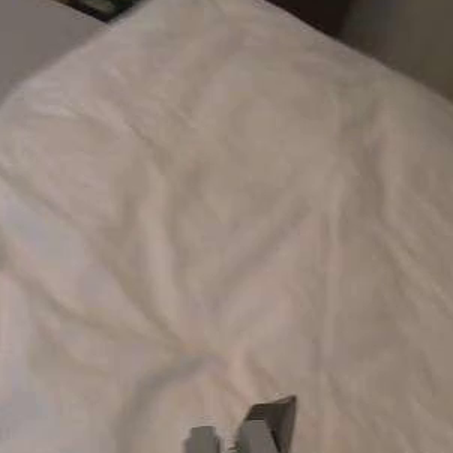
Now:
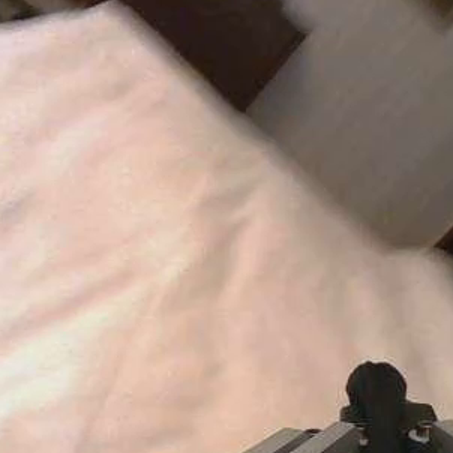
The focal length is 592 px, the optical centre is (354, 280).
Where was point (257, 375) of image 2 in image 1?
[440, 277]
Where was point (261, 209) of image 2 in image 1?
[394, 122]
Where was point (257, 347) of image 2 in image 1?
[431, 252]
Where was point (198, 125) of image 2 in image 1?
[312, 57]
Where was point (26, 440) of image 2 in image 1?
[273, 366]
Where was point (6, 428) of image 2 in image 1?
[255, 359]
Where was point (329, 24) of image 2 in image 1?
out of view
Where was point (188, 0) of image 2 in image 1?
out of view
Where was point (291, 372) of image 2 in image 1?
out of view
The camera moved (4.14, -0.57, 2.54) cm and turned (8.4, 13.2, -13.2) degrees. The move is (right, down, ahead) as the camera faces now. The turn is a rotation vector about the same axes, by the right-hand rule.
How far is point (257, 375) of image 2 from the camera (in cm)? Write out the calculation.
Same point in image 1: (440, 277)
Lens distortion: small
With the camera's turn undone = (440, 277) rotated by (-8.4, -13.2, 13.2) degrees = (292, 368)
Parallax in x = 292 - 257 = 35 px
Pixels from centre = 292 - 354 = -62 px
Depth = (focal length * move right - pixels from centre * move ahead) / parallax = (592 * 4.14 - (-62) * 2.54) / 35 = (2450.88 - (-157.48)) / 35 = 2608.36 / 35 = 74.5 cm
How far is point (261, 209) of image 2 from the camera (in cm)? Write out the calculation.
Same point in image 1: (394, 122)
Lens distortion: small
With the camera's turn undone = (394, 122) rotated by (-8.4, -13.2, 13.2) degrees = (283, 209)
Parallax in x = 283 - 261 = 22 px
Pixels from centre = 283 - 354 = -71 px
Depth = (focal length * move right - pixels from centre * move ahead) / parallax = (592 * 4.14 - (-71) * 2.54) / 22 = (2450.88 - (-180.34)) / 22 = 2631.22 / 22 = 119.6 cm
